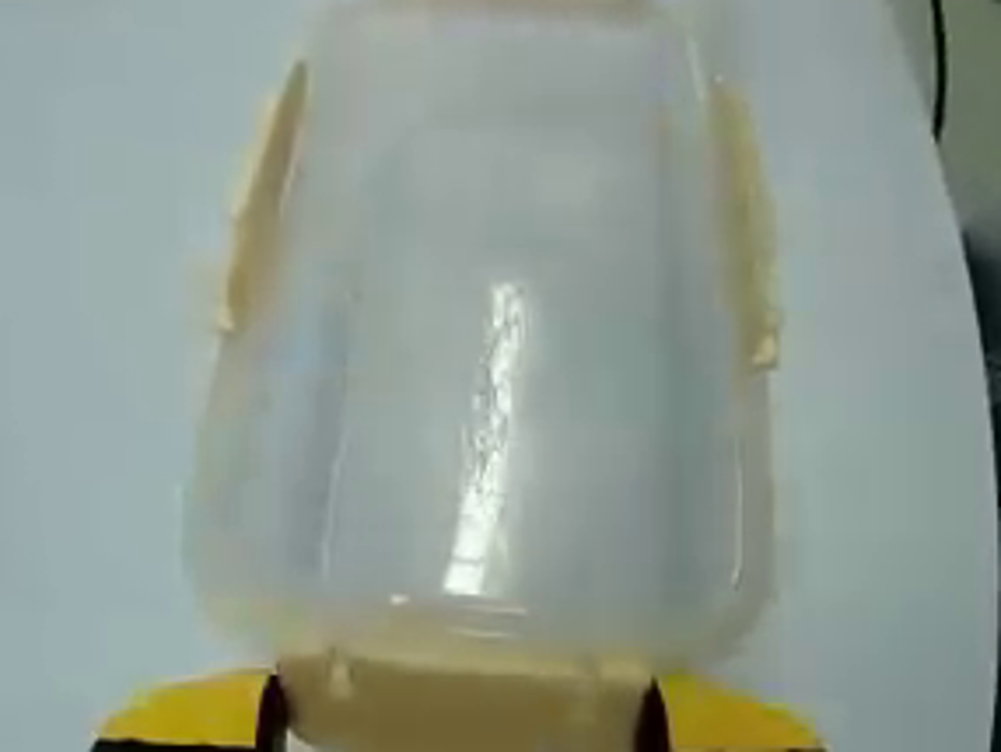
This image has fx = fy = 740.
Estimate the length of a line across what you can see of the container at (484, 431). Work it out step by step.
Physical size: about 16.5 cm
Edge pixels: (225, 331), (770, 350)
Size in pixels = sqrt((770 - 225)^2 + (350 - 331)^2) = 545 px
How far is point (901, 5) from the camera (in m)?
1.56
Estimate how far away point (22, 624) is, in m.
0.19
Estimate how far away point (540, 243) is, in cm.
21.6
